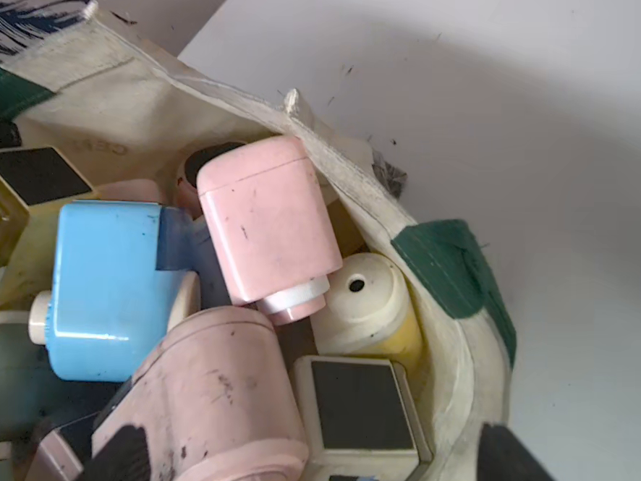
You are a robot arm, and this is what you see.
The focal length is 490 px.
Toward which side of the frame must the blue pencil sharpener near (125, 284) be moved to get to the pink pencil sharpener near (260, 191)? Say left or right.
right

Which is it in the photo: is the blue pencil sharpener near (125, 284) up or down from the pink pencil sharpener near (260, 191)?
down

Would the robot find the pink pencil sharpener near (260, 191) too wide for its fingers, which open to 1 in? Return a boolean.
true

